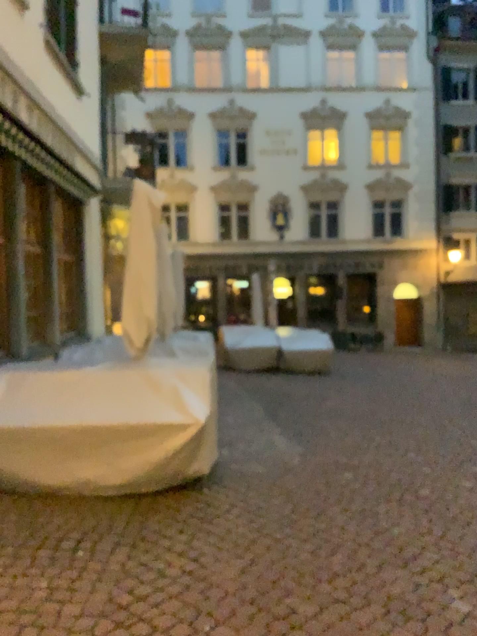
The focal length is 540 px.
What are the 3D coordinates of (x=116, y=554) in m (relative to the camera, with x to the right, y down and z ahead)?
(-0.68, 1.36, 3.01)

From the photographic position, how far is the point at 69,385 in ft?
13.3

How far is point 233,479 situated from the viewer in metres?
4.32

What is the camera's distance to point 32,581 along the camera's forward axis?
8.84 ft

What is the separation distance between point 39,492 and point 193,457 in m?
1.13

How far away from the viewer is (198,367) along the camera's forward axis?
4270 millimetres

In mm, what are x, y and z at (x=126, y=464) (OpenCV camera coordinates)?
(-785, 1089, 3811)

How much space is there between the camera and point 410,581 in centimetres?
285

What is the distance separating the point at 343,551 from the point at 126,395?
1847mm

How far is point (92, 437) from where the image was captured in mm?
3834

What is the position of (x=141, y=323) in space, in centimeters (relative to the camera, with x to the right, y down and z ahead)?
(-78, 10, 439)

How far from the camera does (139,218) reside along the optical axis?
14.2 feet

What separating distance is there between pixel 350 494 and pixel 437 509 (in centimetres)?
63

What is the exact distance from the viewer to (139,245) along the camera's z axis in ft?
14.2

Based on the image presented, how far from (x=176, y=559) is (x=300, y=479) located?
1668mm

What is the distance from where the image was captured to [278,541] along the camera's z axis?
3248mm
